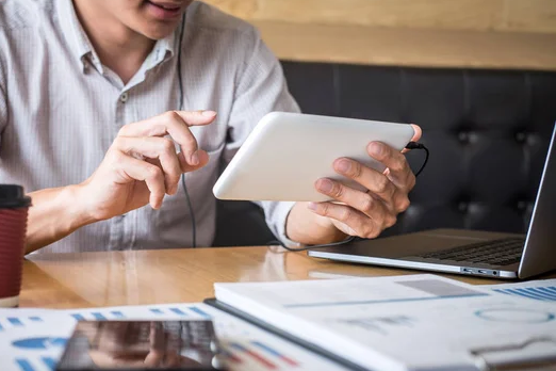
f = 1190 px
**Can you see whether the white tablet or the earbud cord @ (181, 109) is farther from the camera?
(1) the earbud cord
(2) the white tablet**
(1) the earbud cord

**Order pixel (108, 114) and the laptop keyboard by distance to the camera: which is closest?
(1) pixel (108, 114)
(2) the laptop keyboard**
(2) the laptop keyboard

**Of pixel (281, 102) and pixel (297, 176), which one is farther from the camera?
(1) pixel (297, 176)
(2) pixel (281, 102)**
(2) pixel (281, 102)

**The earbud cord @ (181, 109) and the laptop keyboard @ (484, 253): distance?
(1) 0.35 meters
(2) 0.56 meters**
(2) 0.56 meters

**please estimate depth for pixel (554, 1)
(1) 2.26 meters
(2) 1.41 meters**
(1) 2.26 meters

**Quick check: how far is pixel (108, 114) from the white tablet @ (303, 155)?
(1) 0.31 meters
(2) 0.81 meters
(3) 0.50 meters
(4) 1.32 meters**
(3) 0.50 meters

